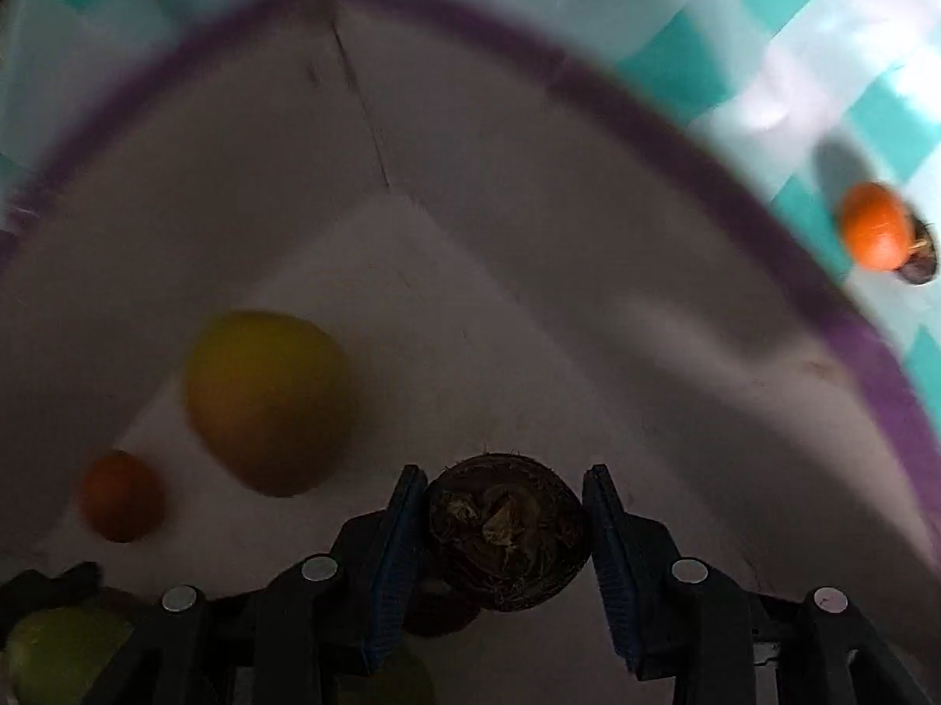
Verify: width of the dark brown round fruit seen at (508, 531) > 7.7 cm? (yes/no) No
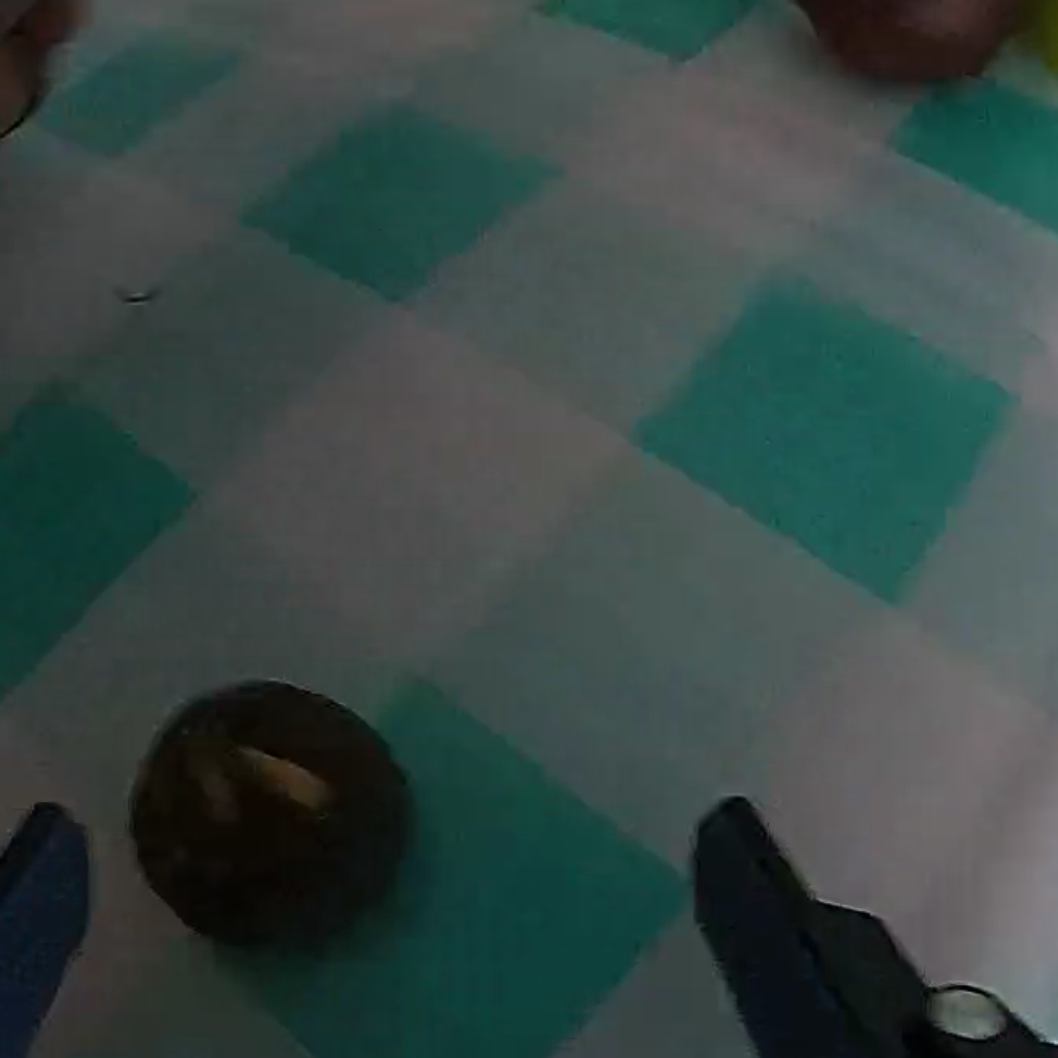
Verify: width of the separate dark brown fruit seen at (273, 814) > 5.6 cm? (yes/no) No
